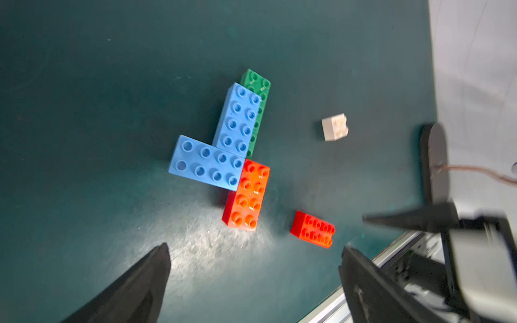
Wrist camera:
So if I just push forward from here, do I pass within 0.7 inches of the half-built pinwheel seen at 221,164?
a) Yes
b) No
b
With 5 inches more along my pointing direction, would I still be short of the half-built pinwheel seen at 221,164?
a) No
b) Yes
a
